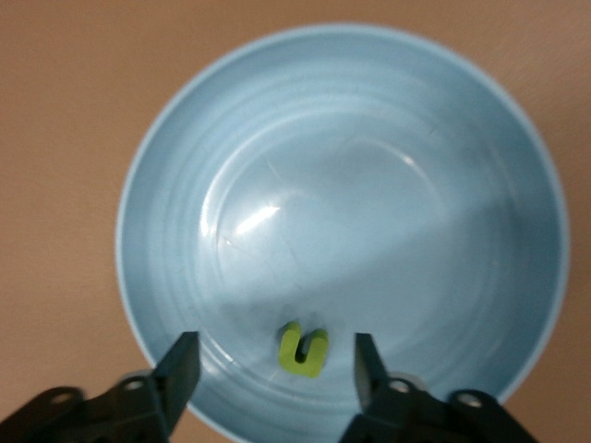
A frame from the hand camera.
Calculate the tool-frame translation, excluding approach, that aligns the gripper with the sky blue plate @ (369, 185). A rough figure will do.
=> Move the gripper 45 mm to the right and 81 mm up.
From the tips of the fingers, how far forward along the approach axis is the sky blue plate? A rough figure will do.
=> About 19 mm along the axis.
